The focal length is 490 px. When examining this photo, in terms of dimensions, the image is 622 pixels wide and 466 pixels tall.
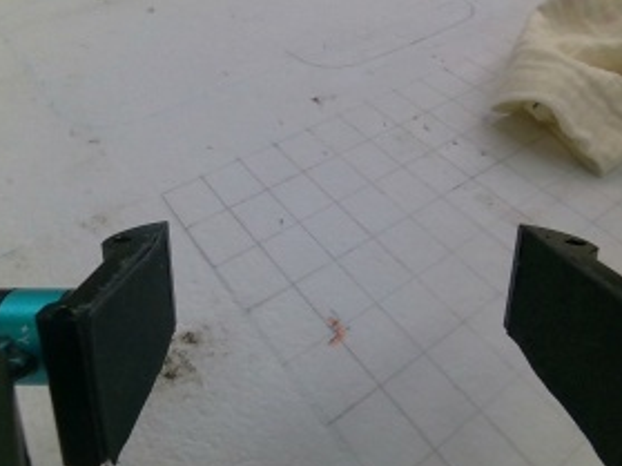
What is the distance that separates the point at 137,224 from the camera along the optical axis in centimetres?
19.6

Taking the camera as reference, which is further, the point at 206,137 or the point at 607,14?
the point at 607,14

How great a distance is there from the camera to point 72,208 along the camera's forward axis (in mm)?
201

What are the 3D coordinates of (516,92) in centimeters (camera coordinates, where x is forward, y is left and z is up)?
(23.6, -9.9, 6.8)

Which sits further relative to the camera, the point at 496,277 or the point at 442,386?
the point at 496,277

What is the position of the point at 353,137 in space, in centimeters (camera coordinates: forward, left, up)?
(23.7, -2.0, 4.7)

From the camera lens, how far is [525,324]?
0.324ft

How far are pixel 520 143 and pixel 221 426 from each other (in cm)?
18.7

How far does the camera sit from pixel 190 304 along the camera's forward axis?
0.563 ft

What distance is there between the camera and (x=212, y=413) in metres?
0.15

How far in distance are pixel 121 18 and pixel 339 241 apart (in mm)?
235

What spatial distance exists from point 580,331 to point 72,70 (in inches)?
11.25

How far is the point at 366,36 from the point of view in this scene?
1.002ft

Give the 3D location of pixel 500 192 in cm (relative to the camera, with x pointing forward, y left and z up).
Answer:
(21.3, -8.2, 1.7)

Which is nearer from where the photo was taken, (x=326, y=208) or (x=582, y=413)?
(x=582, y=413)

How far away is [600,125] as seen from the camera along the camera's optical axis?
228 millimetres

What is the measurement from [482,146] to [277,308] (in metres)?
0.13

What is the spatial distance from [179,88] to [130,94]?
26 millimetres

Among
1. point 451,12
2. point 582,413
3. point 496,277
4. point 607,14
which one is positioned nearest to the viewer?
point 582,413

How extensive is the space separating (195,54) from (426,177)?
0.16 metres

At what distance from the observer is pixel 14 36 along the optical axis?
297 mm

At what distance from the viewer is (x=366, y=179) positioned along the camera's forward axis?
21.7 centimetres

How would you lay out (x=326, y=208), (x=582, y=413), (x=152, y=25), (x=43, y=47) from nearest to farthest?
1. (x=582, y=413)
2. (x=326, y=208)
3. (x=43, y=47)
4. (x=152, y=25)
